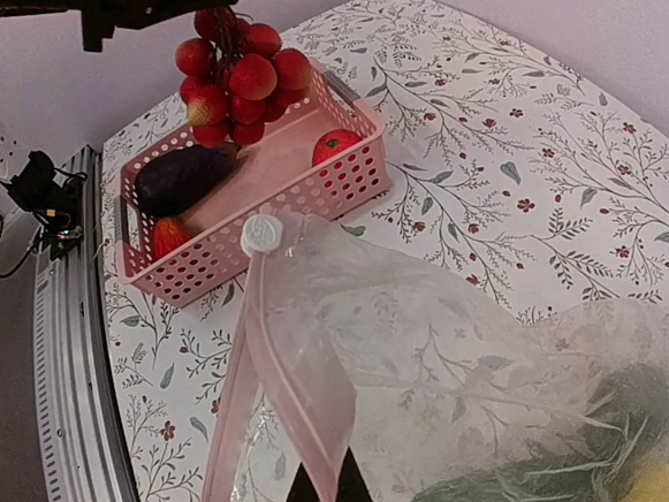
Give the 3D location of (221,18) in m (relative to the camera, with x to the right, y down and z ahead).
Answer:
(-0.081, -0.170, 0.244)

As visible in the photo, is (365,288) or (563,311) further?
(365,288)

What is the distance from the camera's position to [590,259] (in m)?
0.304

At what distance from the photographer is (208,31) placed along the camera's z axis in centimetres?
25.3

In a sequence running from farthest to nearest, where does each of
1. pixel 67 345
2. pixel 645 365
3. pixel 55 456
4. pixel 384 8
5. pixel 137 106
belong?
pixel 137 106 → pixel 384 8 → pixel 67 345 → pixel 55 456 → pixel 645 365

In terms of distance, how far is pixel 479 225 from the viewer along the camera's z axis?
0.356 metres

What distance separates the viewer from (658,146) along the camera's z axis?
0.338 meters

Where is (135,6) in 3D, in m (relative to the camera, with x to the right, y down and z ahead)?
(-0.123, -0.153, 0.189)

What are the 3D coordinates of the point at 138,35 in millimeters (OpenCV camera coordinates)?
(-382, -427, 625)

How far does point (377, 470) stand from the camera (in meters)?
0.265

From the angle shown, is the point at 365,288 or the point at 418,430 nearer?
the point at 418,430

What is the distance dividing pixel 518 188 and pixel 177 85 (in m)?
0.705

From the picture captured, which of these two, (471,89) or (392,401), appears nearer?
(392,401)

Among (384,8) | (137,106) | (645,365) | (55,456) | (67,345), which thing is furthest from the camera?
(137,106)

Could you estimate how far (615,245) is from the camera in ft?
0.991

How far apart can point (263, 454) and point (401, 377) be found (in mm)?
132

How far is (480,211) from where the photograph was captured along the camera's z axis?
36.4 cm

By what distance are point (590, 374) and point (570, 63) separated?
43.3 centimetres

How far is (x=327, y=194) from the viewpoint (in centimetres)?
37.2

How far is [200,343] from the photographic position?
37.4 centimetres

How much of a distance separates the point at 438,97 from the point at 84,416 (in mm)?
585

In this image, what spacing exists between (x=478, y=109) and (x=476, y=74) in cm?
8.1

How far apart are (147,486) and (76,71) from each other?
742 millimetres
